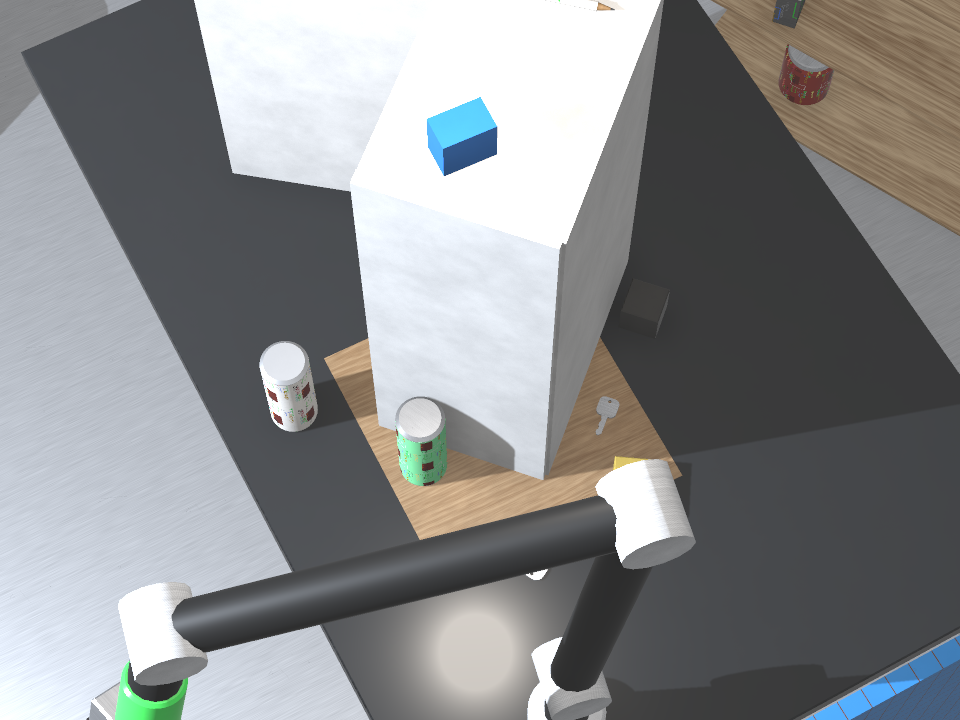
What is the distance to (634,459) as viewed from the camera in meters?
2.226

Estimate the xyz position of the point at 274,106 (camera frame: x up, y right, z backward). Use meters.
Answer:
(0.283, -0.229, -2.261)

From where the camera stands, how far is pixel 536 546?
1618 mm

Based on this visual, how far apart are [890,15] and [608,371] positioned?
4.129 ft

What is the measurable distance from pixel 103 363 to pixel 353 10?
1399 millimetres

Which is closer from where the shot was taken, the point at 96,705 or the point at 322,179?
the point at 96,705

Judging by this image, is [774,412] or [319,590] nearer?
[319,590]

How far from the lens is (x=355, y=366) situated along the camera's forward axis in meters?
2.313

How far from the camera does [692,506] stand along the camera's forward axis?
2.240m

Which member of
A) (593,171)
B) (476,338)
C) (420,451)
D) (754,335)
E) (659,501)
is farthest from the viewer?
(754,335)

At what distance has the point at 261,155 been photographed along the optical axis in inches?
93.17

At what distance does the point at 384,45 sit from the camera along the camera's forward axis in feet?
6.921

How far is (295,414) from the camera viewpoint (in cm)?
223.2

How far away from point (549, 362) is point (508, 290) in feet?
0.436

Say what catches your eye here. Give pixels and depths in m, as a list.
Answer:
- can [421,440]: 2.131 m
- key [606,411]: 2.285 m

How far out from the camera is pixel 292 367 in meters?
2.165

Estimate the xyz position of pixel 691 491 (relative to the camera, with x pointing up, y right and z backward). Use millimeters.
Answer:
(-146, 235, -2248)

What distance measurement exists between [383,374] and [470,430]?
0.122 m
